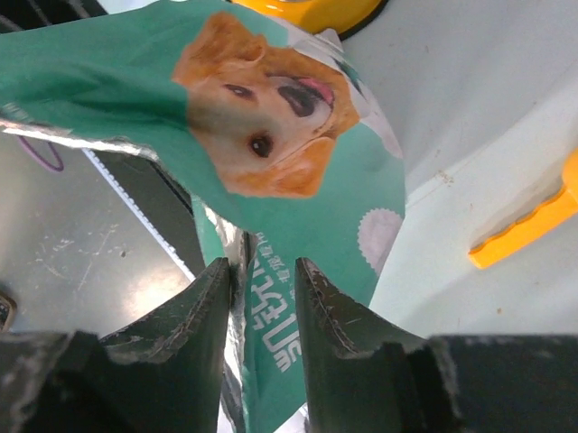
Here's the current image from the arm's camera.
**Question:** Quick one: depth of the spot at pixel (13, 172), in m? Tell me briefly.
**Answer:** Approximately 0.561 metres.

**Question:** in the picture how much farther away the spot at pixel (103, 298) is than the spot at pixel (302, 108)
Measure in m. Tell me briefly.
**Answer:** By about 0.371 metres.

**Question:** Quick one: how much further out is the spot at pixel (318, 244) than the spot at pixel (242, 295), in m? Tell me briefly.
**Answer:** I'd say 0.060 metres.

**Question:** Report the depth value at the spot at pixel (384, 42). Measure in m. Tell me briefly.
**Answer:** 0.430 metres or so.

